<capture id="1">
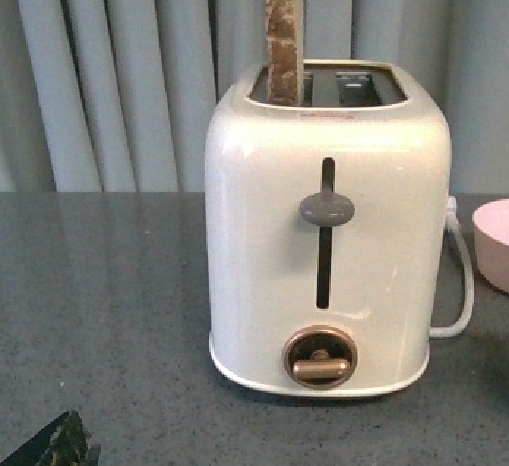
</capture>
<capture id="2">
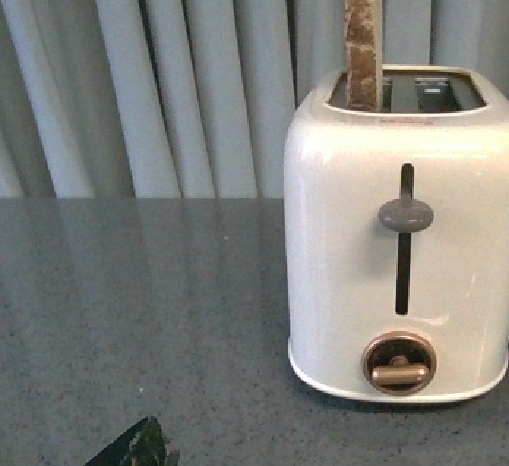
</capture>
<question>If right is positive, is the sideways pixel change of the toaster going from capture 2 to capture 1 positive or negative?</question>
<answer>negative</answer>
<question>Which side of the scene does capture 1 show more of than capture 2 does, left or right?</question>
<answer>right</answer>
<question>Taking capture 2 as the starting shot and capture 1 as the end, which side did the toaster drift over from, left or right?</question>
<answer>right</answer>
